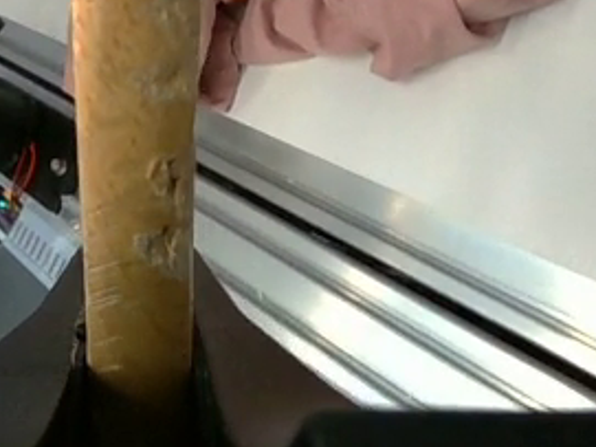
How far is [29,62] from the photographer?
747 millimetres

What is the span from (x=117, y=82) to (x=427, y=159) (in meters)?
0.399

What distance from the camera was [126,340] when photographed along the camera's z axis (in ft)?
0.302

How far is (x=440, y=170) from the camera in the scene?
1.499ft

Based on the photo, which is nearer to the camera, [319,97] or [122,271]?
[122,271]

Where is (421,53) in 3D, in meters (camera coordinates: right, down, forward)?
(0.061, -0.087, 0.450)

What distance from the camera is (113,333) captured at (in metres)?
0.092

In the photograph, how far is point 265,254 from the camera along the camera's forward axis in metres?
0.514

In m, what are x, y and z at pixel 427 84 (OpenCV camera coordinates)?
(0.068, -0.075, 0.474)

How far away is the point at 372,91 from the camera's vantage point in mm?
496

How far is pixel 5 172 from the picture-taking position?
2.247 ft

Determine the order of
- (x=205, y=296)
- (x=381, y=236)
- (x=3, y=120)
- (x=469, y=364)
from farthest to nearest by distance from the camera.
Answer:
(x=3, y=120)
(x=381, y=236)
(x=469, y=364)
(x=205, y=296)

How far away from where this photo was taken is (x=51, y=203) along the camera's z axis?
65.2 cm

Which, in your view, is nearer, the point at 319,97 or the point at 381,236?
the point at 381,236

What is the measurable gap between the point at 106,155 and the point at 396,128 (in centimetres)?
41.1

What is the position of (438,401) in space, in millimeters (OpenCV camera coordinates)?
(63, 82, 426)

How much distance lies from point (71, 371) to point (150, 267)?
0.015 m

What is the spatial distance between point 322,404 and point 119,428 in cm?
2.6

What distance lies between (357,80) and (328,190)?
0.066 metres

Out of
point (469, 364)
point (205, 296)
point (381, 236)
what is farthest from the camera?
point (381, 236)

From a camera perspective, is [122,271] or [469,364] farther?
[469,364]

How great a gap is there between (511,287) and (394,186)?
85 millimetres

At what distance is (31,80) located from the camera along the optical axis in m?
0.738
